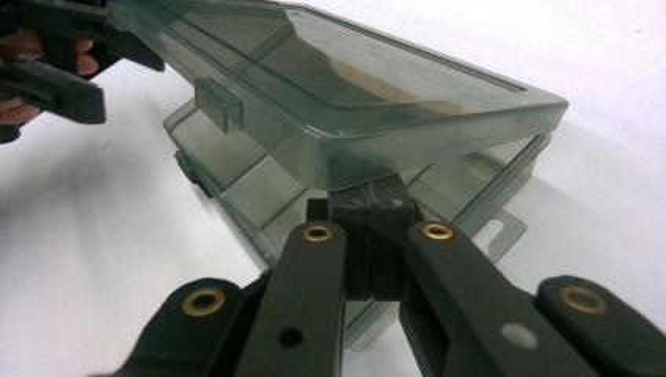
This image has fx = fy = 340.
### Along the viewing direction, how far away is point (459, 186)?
Approximately 18.7 centimetres

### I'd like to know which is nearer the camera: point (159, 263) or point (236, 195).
Point (236, 195)

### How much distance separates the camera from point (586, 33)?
Approximately 21.9 centimetres

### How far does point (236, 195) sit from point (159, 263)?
Approximately 8.4 centimetres

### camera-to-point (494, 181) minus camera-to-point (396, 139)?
Approximately 4.6 centimetres

